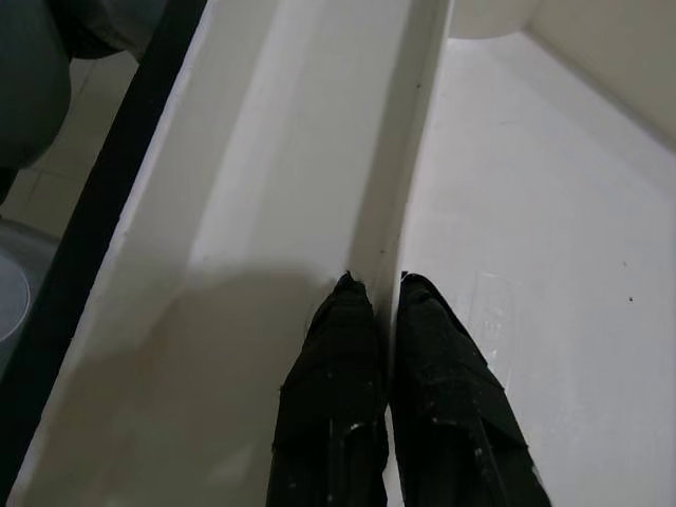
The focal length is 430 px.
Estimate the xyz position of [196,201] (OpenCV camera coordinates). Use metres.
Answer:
(-0.040, -0.014, 0.122)

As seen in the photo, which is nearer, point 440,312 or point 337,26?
point 440,312

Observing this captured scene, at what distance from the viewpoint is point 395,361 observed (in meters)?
0.07

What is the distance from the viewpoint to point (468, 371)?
6.5cm

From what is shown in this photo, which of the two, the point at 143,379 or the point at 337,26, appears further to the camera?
the point at 337,26

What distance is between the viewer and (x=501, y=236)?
149mm

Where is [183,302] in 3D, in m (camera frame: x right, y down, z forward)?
(-0.040, 0.014, 0.112)

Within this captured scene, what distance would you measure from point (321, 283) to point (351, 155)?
0.145ft

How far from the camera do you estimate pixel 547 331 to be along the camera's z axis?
141 mm

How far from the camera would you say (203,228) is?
12.2 cm

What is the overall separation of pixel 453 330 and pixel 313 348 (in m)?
0.02

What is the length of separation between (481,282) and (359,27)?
10.1 cm

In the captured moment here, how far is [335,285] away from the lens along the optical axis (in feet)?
0.40

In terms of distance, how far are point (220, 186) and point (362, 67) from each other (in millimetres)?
67

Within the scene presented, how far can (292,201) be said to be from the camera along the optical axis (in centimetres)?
13.4

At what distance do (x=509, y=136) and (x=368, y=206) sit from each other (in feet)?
0.24

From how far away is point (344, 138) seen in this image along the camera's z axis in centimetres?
14.2

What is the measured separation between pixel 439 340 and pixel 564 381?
93 millimetres

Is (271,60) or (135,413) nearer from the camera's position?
(135,413)

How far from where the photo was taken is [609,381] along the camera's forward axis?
0.14 m

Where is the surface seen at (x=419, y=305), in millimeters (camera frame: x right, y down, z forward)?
(15, 10, 79)
